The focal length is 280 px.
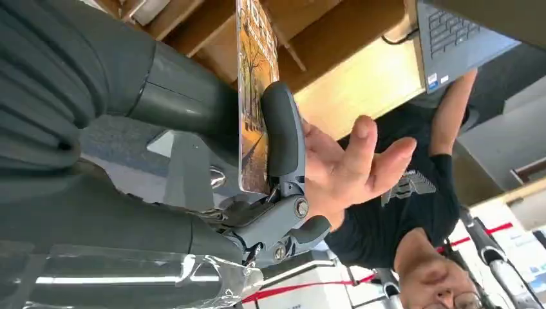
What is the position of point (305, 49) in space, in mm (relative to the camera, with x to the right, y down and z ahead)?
(33, -109, 283)

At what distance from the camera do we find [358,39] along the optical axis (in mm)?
253

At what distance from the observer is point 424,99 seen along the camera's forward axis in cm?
86.0

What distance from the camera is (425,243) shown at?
75.9 cm

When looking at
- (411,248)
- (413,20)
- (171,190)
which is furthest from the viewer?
(171,190)

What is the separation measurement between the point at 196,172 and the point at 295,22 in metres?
1.295

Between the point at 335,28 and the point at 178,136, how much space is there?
1.405 metres

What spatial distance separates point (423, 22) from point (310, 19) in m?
0.230

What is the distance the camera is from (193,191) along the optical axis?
4.563ft

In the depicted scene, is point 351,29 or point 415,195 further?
point 415,195

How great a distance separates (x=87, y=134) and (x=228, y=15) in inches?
59.44

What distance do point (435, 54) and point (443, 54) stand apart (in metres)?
0.019

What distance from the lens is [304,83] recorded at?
27.0cm

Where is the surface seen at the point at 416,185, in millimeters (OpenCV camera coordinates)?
(440, 88, 855)

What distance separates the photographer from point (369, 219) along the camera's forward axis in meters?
0.801

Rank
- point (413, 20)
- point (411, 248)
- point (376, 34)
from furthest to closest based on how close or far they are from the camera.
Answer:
point (411, 248), point (413, 20), point (376, 34)

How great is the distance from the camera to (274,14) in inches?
10.71

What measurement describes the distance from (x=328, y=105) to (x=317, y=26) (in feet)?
0.844

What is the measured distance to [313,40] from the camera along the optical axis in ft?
0.923

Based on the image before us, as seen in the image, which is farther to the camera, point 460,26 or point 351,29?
point 460,26

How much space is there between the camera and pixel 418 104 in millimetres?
874

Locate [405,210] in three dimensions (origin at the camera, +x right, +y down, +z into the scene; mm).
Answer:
(389, 158, 817)

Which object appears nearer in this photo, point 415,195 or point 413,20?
point 413,20
